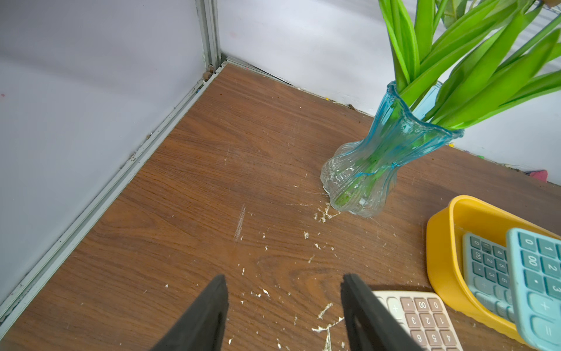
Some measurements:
Question: Does the gap between the lens and the point at (426, 27) exceed 30cm? True or false?
Answer: False

Question: please estimate depth for the point at (464, 304)
Answer: Estimated at 25.7cm.

Question: Estimate the distance from the camera to the point at (301, 284).
Answer: Maybe 27.3cm.

Question: Using depth, how far is the point at (360, 103) from the point at (301, 284)?
Answer: ~40.3cm

Question: How far does the camera sit from the point at (378, 235)?
Answer: 32.8cm or so.

Question: Tell me the distance from the viewpoint to the point at (360, 103).
Answer: I'd estimate 48.1cm.

Question: does the point at (293, 215) sit closer to the lens than the point at (420, 138) does
True or false?
Answer: False

